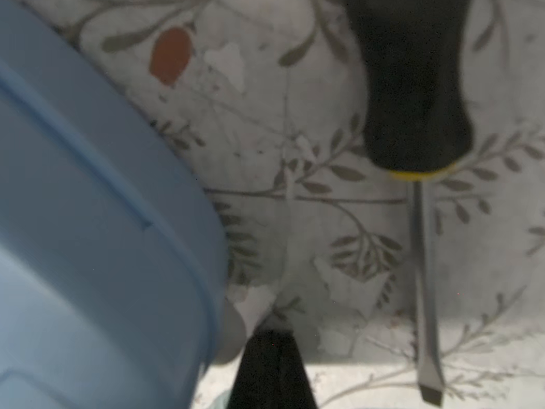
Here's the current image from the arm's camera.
Q1. Can you tell if pixel x=103, y=50 is closer to the camera than pixel x=507, y=371? (yes/no)
A1. Yes

Q2. how far away is pixel x=338, y=95 from the camera in this shot
I need it in centimetres. Tell me briefly.
A2. It's 7.0 cm away.

Q3. Could you estimate how far pixel x=209, y=48 is from the camera (centimetres)? Tell me briefly.
A3. Looks like 6.7 cm.

Q4. As seen in the photo, which lies farther from the camera: pixel x=369, y=72 or pixel x=365, y=254? Tell me briefly.
A4. Probably pixel x=365, y=254.

